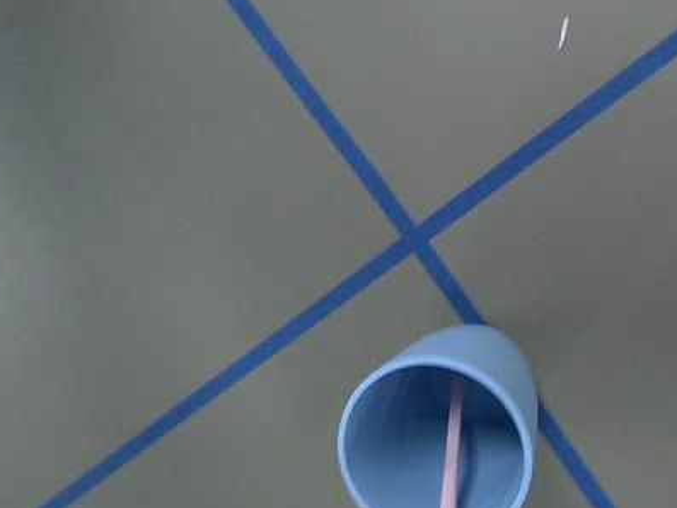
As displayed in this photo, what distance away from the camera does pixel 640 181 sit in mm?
368

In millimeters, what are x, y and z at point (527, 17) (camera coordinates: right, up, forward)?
(92, 115, 374)

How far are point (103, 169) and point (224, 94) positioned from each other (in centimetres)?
8.9

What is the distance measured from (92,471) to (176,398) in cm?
8.0

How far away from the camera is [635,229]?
1.221 ft

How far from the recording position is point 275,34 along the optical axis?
42.0cm

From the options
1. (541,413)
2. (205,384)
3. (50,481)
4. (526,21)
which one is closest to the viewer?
(526,21)

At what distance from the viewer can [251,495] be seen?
1.536 feet

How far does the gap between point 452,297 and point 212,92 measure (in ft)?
0.56

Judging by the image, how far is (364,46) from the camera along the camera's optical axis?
15.91 inches

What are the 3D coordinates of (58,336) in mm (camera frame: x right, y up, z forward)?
(-168, -50, 496)

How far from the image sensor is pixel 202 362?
465 mm

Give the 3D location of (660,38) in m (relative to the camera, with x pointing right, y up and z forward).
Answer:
(0.150, 0.101, 0.355)

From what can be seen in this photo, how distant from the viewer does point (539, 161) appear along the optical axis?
38.3 centimetres

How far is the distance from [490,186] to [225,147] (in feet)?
0.48

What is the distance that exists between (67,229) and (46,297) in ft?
0.15

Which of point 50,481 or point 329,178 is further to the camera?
point 50,481

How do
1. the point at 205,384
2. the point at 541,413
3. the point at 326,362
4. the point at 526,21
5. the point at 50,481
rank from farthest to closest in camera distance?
the point at 50,481, the point at 205,384, the point at 326,362, the point at 541,413, the point at 526,21

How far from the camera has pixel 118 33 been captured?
45.0 cm

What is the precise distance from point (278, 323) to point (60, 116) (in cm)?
17.5

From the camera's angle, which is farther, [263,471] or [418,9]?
[263,471]

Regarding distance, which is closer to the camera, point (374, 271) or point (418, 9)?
point (418, 9)

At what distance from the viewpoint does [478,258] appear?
401 millimetres
